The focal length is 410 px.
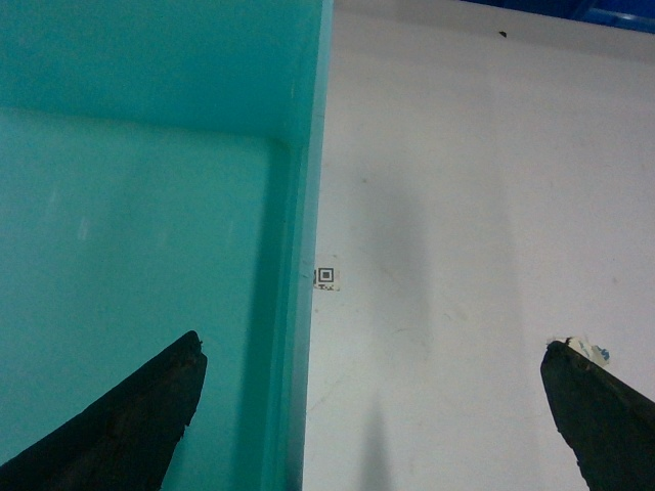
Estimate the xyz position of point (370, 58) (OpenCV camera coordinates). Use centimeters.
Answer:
(2.3, -13.3, 28.1)

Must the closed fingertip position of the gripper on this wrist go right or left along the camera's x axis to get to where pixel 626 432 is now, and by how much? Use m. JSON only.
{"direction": "right", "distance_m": 0.044}

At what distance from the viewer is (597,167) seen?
274mm

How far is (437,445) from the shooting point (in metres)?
0.190

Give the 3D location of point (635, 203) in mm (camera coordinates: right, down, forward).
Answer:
(193, -33, 267)

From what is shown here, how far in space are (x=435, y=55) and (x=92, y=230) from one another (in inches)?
9.75

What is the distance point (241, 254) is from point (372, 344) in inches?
3.18

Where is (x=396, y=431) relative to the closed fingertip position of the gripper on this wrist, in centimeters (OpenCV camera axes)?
(1.9, 5.9, 8.9)

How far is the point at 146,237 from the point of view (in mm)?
209

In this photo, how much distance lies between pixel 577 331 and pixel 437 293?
8.0 cm

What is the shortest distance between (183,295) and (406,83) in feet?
0.646

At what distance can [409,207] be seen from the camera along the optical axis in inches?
9.38

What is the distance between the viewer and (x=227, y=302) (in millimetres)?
203

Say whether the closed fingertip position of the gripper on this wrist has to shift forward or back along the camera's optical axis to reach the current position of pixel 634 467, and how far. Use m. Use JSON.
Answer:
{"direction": "back", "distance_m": 0.027}

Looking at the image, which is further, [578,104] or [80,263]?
[578,104]

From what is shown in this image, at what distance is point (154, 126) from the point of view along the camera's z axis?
9.13 inches

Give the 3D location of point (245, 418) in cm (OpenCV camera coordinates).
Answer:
(-4.1, 7.4, 18.5)

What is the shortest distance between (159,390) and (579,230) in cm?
25.3

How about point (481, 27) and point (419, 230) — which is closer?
point (419, 230)

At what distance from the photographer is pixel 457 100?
10.98 inches

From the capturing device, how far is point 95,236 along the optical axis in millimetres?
205

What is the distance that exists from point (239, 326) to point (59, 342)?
79 mm

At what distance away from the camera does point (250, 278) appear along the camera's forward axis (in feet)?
0.686

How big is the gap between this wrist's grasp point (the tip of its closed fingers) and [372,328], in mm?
107
